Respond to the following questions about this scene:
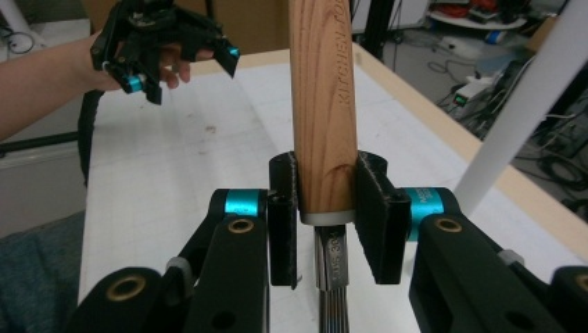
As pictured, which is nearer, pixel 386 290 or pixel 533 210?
pixel 386 290

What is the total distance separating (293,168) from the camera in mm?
97

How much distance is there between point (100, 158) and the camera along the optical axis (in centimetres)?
41.8

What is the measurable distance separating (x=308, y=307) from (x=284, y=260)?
230 mm

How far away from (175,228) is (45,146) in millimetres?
1468

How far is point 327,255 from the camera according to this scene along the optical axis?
9.8cm

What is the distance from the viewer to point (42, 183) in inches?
48.31

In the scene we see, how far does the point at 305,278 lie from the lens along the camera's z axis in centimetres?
30.5

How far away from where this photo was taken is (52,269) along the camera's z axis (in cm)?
35.7

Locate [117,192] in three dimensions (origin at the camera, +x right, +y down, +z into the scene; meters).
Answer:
(-0.222, 0.033, 0.377)

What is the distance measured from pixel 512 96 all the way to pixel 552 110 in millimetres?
1706

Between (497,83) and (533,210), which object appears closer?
(533,210)

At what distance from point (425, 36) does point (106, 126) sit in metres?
2.71

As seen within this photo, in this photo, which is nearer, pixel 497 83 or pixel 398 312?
pixel 398 312

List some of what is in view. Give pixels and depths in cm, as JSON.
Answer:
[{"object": "wooden handle", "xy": [322, 104], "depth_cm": 10.0}]

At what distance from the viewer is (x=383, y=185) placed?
0.08 meters

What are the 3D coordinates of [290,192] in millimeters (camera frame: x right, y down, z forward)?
(-1, 7, 84)

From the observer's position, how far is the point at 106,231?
0.34m
